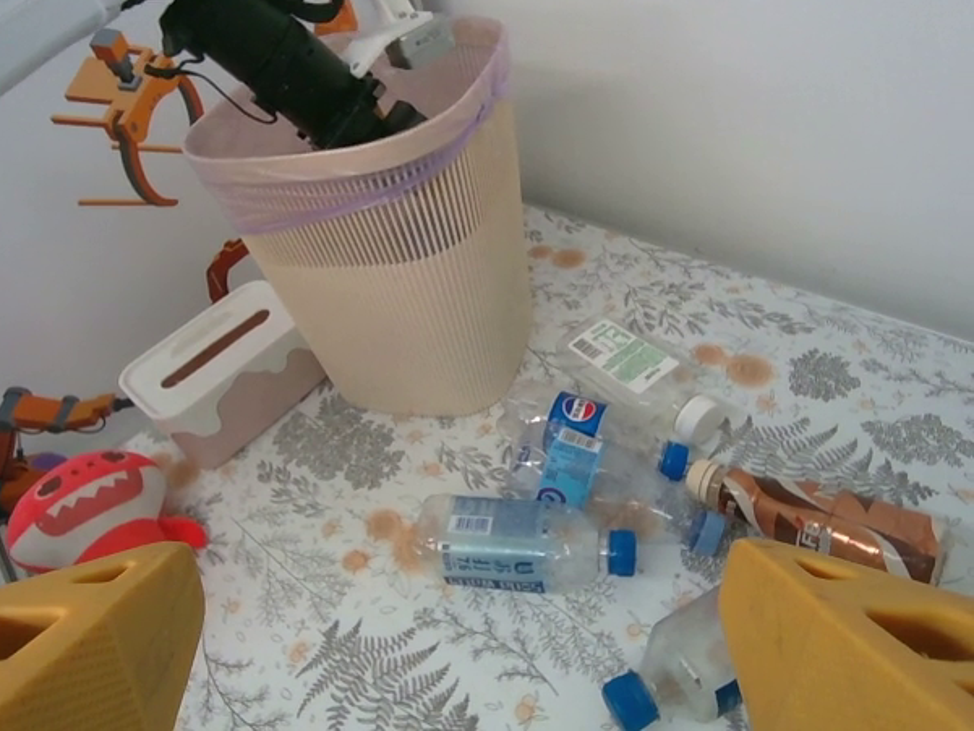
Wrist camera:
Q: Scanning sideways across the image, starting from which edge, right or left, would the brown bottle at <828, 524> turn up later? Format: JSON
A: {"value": "left"}
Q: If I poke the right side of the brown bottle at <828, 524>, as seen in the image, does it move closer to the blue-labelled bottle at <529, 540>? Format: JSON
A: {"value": "yes"}
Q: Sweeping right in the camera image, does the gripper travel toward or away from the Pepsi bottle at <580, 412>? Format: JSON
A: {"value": "toward"}
